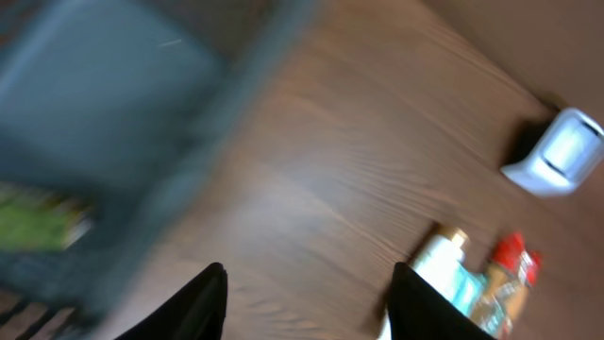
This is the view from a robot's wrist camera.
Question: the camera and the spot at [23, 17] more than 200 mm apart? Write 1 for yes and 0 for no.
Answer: 1

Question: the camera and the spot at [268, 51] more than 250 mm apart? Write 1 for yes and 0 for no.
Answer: 1

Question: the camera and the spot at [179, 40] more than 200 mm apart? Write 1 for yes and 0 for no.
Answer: 1

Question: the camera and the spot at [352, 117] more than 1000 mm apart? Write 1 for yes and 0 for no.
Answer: 0

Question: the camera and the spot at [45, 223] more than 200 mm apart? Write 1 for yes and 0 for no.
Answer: 1

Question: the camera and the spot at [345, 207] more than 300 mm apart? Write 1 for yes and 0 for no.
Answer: 1

